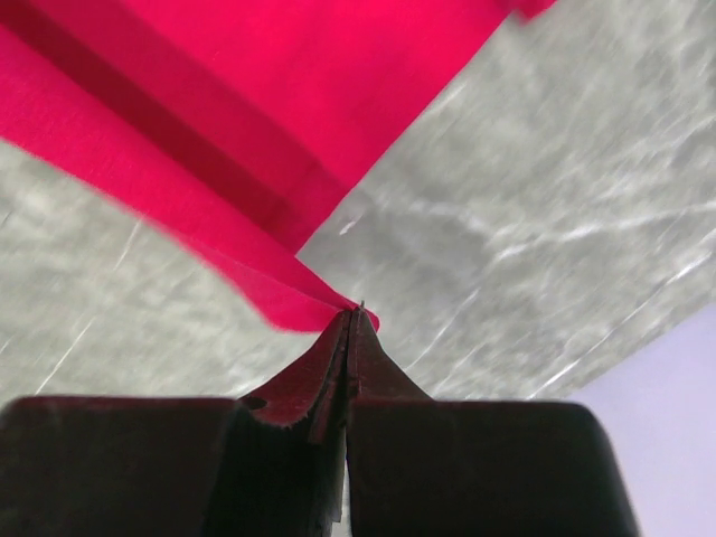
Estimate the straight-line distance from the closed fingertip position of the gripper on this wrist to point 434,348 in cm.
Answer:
13.5

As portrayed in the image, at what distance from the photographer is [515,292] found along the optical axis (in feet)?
0.845

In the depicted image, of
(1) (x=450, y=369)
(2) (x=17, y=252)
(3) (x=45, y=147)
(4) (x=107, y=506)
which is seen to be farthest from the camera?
(1) (x=450, y=369)

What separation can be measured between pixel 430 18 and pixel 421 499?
162 millimetres

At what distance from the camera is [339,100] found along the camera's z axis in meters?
0.162

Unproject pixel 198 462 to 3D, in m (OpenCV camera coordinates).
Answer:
(-0.012, 0.014, 0.031)

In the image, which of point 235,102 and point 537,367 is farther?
point 537,367

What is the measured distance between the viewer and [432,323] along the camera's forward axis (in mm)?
256

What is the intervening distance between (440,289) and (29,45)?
0.195m

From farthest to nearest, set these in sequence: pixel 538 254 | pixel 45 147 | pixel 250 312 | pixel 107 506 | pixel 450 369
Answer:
pixel 450 369, pixel 538 254, pixel 250 312, pixel 45 147, pixel 107 506

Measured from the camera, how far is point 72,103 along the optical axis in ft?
0.456

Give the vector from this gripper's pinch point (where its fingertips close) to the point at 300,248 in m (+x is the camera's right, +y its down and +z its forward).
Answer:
(-0.025, -0.026, 0.050)

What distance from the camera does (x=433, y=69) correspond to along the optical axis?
0.165 m

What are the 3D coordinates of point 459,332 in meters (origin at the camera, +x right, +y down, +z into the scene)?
(0.056, 0.041, 0.267)

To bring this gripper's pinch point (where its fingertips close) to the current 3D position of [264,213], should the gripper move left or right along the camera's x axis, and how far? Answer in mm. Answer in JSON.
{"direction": "left", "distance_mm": 37}

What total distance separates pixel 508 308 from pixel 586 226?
0.064 m

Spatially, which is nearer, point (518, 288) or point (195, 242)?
point (195, 242)

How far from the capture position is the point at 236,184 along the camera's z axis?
170 millimetres

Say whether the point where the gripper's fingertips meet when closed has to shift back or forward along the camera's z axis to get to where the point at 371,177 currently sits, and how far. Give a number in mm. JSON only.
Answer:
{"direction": "forward", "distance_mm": 39}

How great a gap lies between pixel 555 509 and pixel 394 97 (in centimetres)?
16.0

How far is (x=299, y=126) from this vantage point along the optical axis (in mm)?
163

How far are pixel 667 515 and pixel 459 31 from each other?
33.3 centimetres

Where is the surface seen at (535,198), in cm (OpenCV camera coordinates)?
(8.4, -3.4, 21.8)

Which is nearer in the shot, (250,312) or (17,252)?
(17,252)

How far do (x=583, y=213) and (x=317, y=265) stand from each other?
0.470 feet

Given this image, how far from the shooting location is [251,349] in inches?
9.17

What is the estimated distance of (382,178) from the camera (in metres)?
0.190
